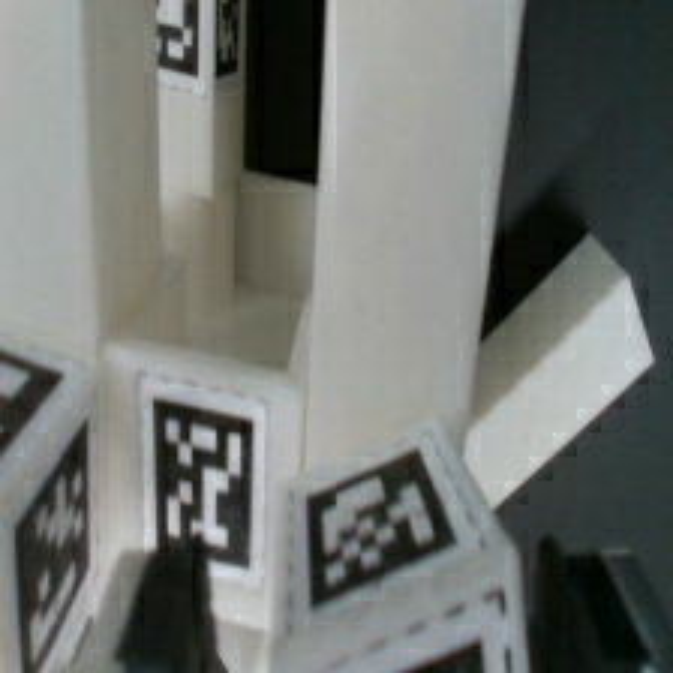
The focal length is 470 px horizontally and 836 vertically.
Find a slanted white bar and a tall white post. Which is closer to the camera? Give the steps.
Slanted white bar: at (557, 362), depth ≈ 16.4 cm
Tall white post: at (407, 211), depth ≈ 8.7 cm
Depths: 8.7 < 16.4
Closer: tall white post
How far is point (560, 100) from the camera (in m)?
0.17
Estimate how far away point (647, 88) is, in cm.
17.0
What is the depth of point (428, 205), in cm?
8.6
